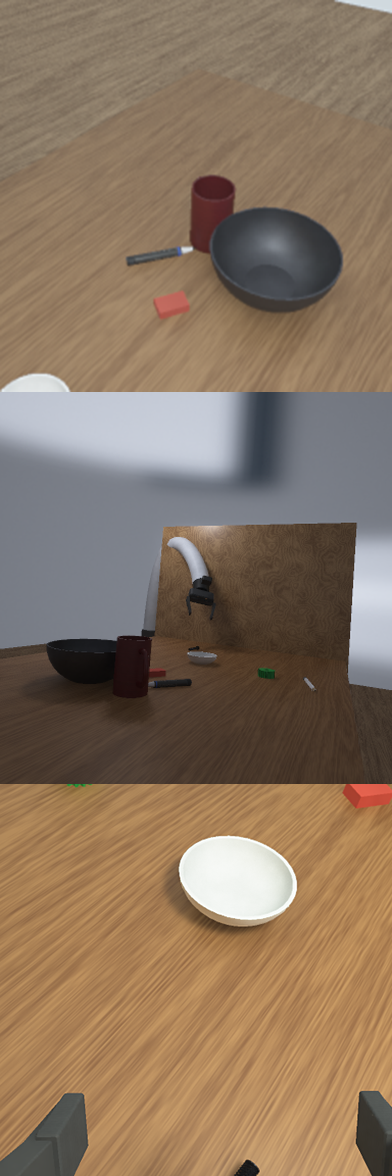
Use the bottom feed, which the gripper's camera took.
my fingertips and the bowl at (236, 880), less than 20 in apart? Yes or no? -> yes
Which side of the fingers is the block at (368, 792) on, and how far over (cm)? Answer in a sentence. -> The off-center distance of the block at (368, 792) from the gripper centerline is 15.7 cm right.
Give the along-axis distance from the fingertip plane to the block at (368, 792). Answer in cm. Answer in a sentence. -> The along-axis distance from the fingertips to the block at (368, 792) works out to 39.0 cm.
